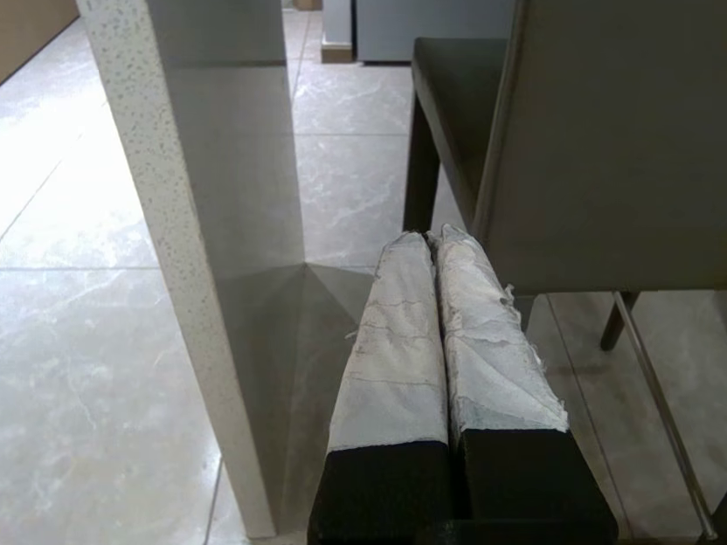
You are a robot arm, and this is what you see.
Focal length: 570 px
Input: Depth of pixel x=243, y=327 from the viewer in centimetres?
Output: 57 centimetres
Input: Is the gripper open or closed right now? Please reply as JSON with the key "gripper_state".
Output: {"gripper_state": "closed"}
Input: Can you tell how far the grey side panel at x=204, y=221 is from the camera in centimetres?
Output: 44 centimetres
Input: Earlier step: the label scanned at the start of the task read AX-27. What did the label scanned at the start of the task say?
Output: It read AX-27.
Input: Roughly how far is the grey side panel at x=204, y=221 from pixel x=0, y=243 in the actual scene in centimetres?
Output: 107 centimetres
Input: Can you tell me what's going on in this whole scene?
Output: A gripper with pale, frayed wrapping on its fingers points down toward a light tiled floor. An upright panel with a speckled edge stands on the left, and a dark chair is on the right. The gripper doesn't appear to be holding anything.
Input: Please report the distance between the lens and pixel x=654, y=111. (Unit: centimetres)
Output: 31 centimetres
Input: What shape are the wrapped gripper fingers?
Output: They are long wedges that narrow toward their tips.
